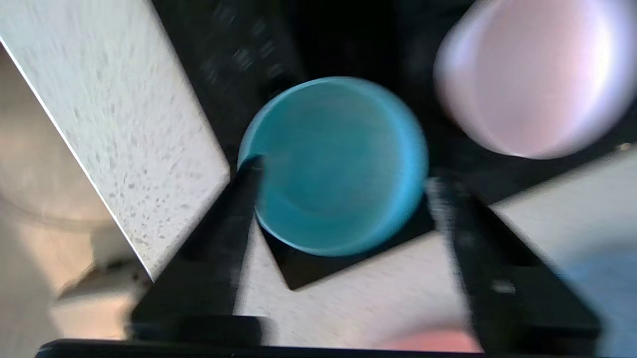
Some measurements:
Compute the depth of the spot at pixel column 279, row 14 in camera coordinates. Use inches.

The spot at pixel column 279, row 14 is at a depth of 8.9 inches.

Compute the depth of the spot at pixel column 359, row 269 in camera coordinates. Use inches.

The spot at pixel column 359, row 269 is at a depth of 11.7 inches.

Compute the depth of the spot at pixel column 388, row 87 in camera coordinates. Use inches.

The spot at pixel column 388, row 87 is at a depth of 9.8 inches.

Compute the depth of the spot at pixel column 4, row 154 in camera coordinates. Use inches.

The spot at pixel column 4, row 154 is at a depth of 37.8 inches.

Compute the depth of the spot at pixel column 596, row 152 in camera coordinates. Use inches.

The spot at pixel column 596, row 152 is at a depth of 11.3 inches.

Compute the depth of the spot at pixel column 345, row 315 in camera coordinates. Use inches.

The spot at pixel column 345, row 315 is at a depth of 12.1 inches.

